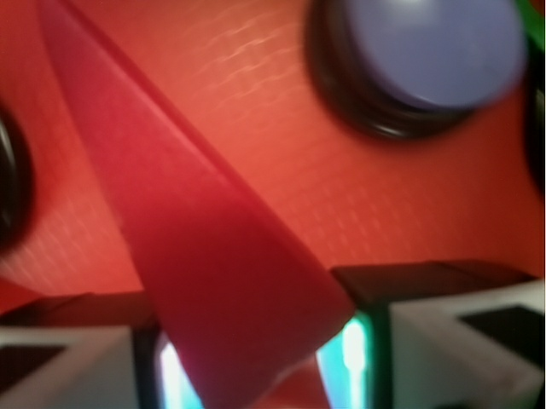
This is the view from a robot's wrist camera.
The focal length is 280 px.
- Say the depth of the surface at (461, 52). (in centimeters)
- 8.7cm
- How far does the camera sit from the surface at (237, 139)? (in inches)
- 4.8in
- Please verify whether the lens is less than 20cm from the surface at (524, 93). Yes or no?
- Yes
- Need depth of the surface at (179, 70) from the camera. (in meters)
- 0.118m
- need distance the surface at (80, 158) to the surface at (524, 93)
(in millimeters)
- 212mm
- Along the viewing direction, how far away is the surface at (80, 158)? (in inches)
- 4.8in
